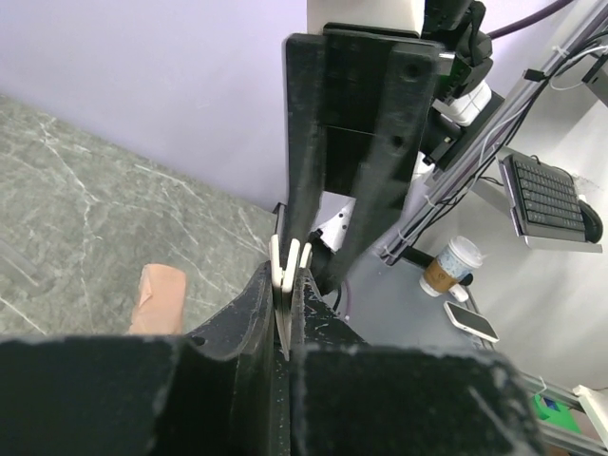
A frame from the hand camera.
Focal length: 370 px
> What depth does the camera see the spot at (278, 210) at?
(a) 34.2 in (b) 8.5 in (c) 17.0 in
(a)
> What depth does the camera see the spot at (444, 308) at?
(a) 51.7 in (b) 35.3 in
(b)
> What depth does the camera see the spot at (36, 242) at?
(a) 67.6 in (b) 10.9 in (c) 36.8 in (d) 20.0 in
(d)
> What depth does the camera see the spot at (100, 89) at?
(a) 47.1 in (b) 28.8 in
(b)
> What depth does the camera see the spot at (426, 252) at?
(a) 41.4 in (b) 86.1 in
(a)
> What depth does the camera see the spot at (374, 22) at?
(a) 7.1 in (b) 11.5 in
(a)
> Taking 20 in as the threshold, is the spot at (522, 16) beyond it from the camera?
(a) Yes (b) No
(a)
